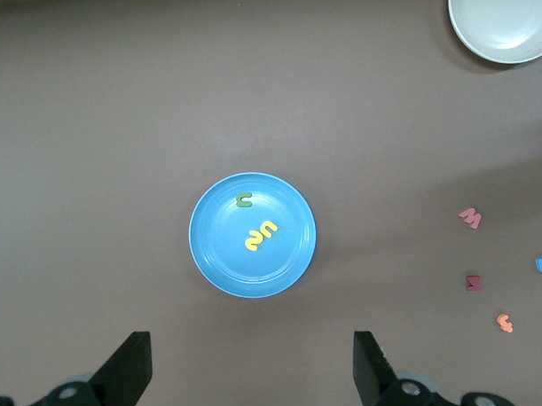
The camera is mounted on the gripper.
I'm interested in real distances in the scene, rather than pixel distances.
> Length of the straight line joining point <501, 115> and point <14, 68>? Answer in a sentence.
The distance of point <501, 115> from point <14, 68> is about 78.2 cm.
> depth of point <14, 68>
Answer in a sentence.
The photo places point <14, 68> at a depth of 54.7 cm.
> Does point <112, 342> sit beyond the 40 cm mark from the camera?
yes
> what depth is point <208, 45> at
Answer in a sentence.
In this image, the depth of point <208, 45> is roughly 54.5 cm.
